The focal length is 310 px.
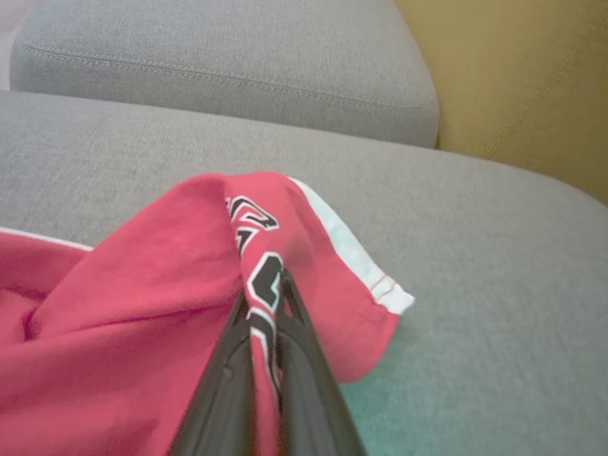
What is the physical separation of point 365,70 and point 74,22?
13.53 inches

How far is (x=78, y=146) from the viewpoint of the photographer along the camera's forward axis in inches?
7.07

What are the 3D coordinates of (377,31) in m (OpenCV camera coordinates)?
(0.103, -0.279, 0.478)

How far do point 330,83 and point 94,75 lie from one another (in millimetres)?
269

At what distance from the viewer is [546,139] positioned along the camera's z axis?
1.295 ft

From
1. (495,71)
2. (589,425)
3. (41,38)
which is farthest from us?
(495,71)

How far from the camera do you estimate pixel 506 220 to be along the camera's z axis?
24.1 centimetres

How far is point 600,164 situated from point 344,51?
13.39 inches

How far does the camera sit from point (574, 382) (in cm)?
16.4

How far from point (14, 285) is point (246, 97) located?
1.032 feet

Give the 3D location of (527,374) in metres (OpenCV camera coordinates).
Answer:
(0.110, 0.072, 0.158)

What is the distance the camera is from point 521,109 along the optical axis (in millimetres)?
388

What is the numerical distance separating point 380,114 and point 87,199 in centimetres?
34.8

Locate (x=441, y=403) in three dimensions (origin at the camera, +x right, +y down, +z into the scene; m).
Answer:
(0.060, 0.076, 0.136)

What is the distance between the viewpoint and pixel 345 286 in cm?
14.5

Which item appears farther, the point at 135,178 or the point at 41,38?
the point at 41,38

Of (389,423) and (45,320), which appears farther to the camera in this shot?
(389,423)

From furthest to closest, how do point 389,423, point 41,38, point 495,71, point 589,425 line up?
1. point 495,71
2. point 41,38
3. point 589,425
4. point 389,423

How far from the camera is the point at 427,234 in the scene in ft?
0.673

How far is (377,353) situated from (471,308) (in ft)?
0.236

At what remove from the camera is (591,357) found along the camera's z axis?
178 millimetres

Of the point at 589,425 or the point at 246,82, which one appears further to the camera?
the point at 246,82

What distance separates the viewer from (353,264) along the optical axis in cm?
15.4
